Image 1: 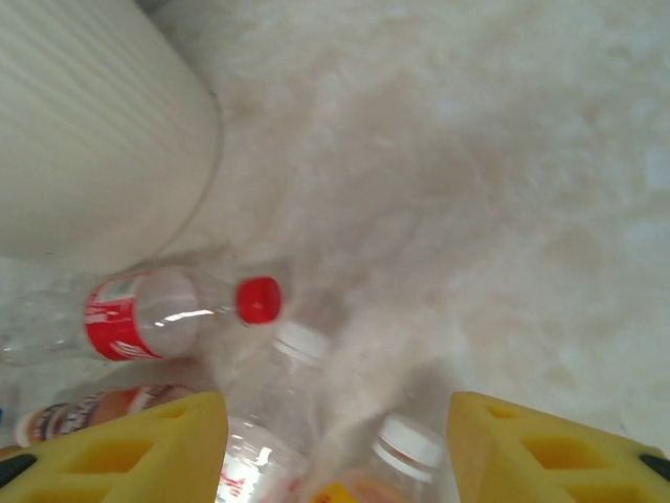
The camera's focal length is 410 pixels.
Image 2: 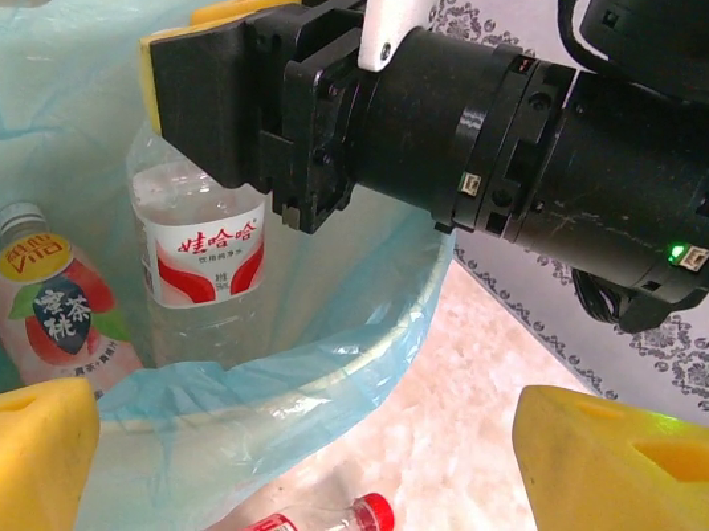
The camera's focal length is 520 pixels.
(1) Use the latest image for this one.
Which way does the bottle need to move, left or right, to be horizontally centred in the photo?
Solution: right
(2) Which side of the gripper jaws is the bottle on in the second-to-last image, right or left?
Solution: left
